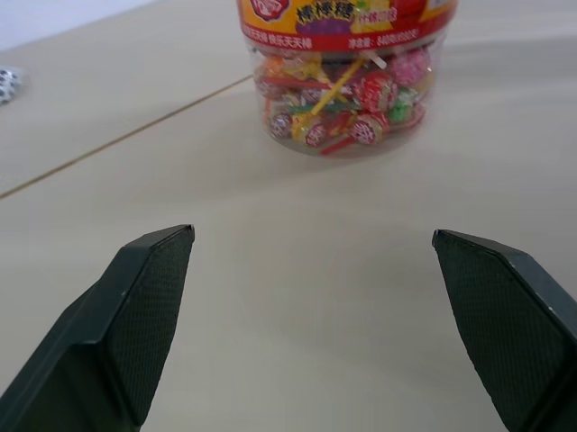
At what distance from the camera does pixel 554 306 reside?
6.1cm

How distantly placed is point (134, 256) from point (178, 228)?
0.03 metres

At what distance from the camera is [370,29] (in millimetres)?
193

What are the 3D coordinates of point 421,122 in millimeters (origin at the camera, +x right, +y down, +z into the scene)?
(100, -71, 265)

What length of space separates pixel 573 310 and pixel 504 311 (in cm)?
1.2

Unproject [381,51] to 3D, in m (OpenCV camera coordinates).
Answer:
(0.054, -0.096, 0.204)

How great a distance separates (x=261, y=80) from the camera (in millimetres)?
243

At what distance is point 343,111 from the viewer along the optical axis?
8.99 inches

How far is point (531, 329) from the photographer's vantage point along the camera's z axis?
6.3 centimetres

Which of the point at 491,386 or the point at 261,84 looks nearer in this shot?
the point at 491,386

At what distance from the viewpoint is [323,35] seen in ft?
0.65

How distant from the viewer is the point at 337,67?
212 mm

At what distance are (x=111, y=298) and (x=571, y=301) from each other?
0.08 metres

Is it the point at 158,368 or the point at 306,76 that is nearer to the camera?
the point at 158,368

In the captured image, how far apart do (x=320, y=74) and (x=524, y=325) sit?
0.19 meters

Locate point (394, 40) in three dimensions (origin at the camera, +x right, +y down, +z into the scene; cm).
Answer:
(5.9, -10.0, 19.7)

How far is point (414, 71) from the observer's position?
0.21 m

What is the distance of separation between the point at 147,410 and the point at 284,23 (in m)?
0.20

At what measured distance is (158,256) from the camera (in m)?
0.07

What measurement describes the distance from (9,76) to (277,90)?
0.996 feet
